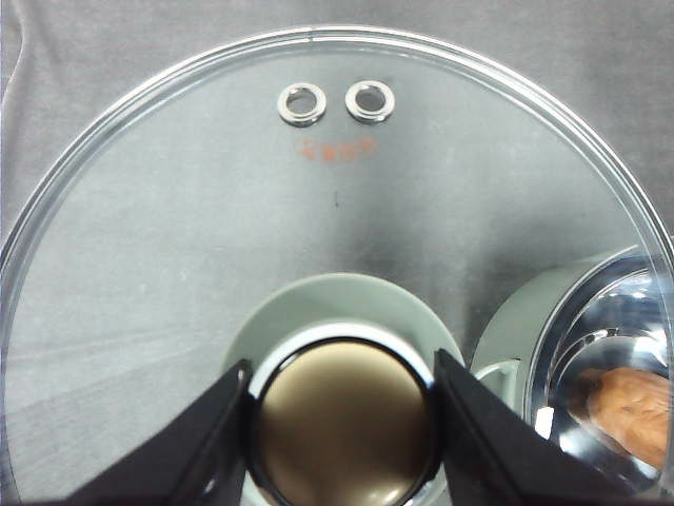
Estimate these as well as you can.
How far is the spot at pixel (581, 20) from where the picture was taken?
50.6 centimetres
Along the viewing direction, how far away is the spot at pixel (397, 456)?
9.2 centimetres
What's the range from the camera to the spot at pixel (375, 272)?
44.0 centimetres
